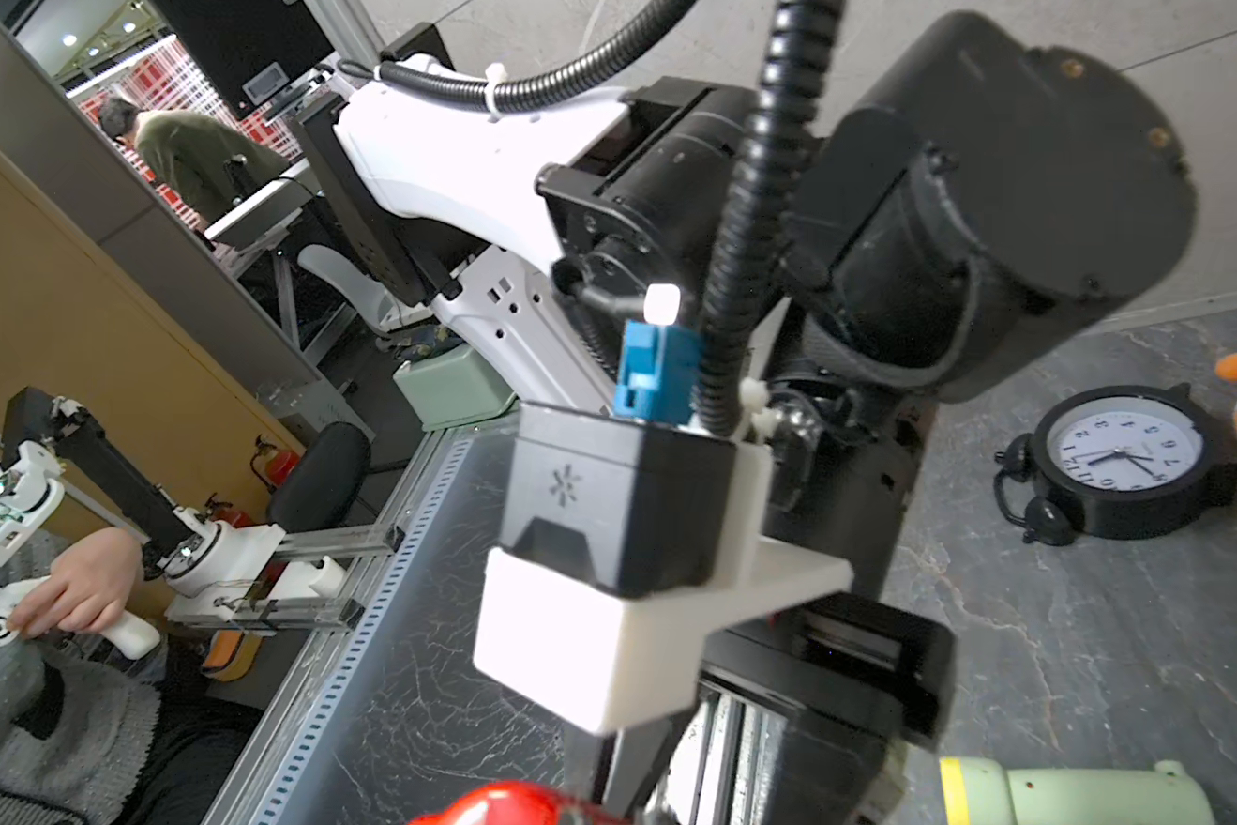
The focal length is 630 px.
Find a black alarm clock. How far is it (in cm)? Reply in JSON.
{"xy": [1125, 457], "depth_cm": 44.1}
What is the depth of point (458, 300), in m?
0.40
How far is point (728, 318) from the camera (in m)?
0.11
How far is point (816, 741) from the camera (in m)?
0.14
